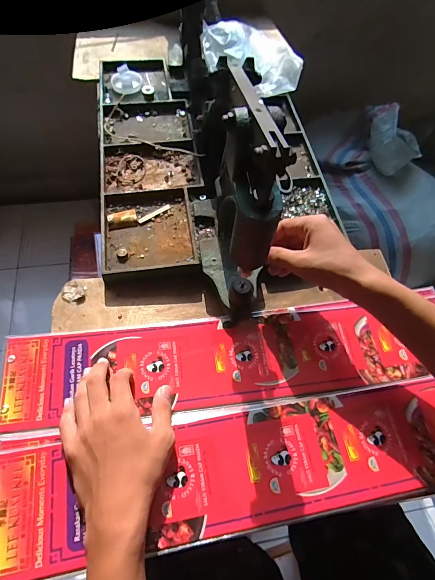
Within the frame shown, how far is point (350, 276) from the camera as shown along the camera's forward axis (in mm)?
373

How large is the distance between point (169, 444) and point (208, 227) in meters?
0.307

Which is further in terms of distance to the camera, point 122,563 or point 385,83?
point 385,83

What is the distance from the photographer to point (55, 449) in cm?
36.1

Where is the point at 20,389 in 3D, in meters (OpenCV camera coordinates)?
(-0.225, 0.114, 0.406)

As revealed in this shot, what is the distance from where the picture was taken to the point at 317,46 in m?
1.164

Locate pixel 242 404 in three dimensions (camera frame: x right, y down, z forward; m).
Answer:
(0.029, 0.134, 0.416)

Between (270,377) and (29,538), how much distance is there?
0.288m

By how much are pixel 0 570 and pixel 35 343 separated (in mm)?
220

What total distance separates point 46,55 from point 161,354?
1276 millimetres

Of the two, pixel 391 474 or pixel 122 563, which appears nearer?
pixel 122 563

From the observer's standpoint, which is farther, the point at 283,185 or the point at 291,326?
the point at 283,185

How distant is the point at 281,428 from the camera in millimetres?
390

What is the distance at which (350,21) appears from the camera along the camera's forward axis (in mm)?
1119

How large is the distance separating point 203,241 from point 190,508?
321 mm

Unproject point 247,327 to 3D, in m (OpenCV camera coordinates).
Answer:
(0.039, 0.049, 0.467)

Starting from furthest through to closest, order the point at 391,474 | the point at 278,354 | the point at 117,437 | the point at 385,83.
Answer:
the point at 385,83, the point at 278,354, the point at 391,474, the point at 117,437

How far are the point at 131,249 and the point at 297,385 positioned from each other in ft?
0.952

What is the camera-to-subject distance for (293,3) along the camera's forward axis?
42.43 inches

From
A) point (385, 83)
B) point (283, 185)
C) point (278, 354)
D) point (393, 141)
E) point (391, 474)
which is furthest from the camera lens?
point (385, 83)

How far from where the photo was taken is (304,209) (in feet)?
1.831

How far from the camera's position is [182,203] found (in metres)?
0.554

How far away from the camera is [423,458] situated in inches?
15.39
